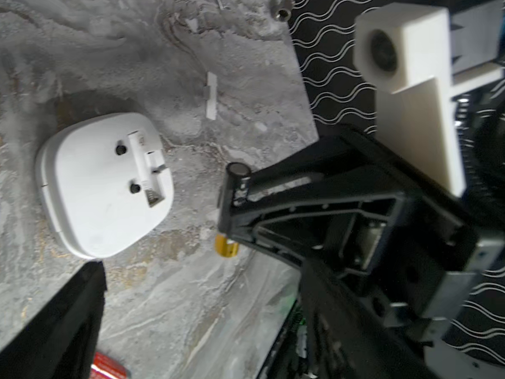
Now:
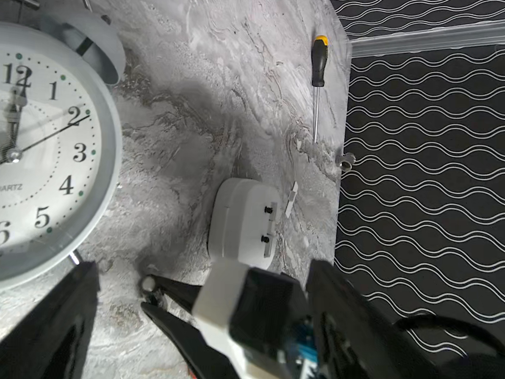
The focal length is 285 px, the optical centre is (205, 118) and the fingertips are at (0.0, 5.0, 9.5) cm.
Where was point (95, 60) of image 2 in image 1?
out of view
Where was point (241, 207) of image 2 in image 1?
[55, 176]
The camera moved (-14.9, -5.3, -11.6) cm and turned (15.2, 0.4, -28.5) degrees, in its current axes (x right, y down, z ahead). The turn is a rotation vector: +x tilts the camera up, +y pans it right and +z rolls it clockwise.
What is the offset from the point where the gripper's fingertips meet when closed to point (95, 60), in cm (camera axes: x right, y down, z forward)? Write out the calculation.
Same point in image 1: out of view, so can't triangulate
Estimated depth ≈ 15.8 cm
Right of the camera ≈ -6.1 cm
Down from the camera ≈ -3.0 cm
Offset = (right, down, depth) − fingertips = (-6.1, -3.0, 15.8) − (0.0, 5.0, 9.5) = (-6.1, -8.0, 6.3) cm
Would the fingertips close on that exact spot? no
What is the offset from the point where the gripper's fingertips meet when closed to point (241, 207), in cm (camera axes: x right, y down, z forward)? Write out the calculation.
Same point in image 1: (55, 176)
Lens distortion: small
With the camera's turn undone = (55, 176) rotated by (-15.2, -0.4, 28.5) degrees = (15, 170)
Disparity in x = 15 − 241 = -226 px
Pixels from centre = 15 − 205 = -190 px
Depth = (focal length × move right − pixels from centre × move ahead) ÷ disparity = (285 × (-14.9) − (-190) × (-11.6)) ÷ (-226) = (-4246.5 − 2204) ÷ (-226) = -6450.5 ÷ (-226) = 28.5 cm
Right of the camera ≈ 3.7 cm
Down from the camera ≈ 8.3 cm
Offset = (right, down, depth) − fingertips = (3.7, 8.3, 28.5) − (0.0, 5.0, 9.5) = (3.7, 3.3, 19.0) cm
Would the fingertips close on that exact spot? no
